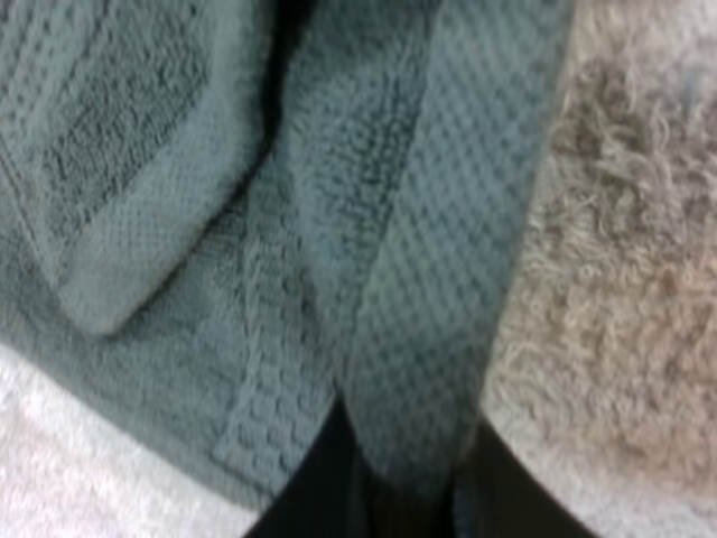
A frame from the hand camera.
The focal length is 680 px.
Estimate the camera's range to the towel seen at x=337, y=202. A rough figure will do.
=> 0.10 meters
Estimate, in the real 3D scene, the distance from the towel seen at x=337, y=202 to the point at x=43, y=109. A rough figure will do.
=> 0.08 meters
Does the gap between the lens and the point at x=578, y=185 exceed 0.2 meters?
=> No
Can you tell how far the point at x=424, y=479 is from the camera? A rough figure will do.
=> 0.09 meters
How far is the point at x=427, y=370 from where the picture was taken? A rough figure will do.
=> 0.09 meters
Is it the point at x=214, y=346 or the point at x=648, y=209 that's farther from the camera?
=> The point at x=214, y=346
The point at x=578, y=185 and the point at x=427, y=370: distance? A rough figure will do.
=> 0.05 meters
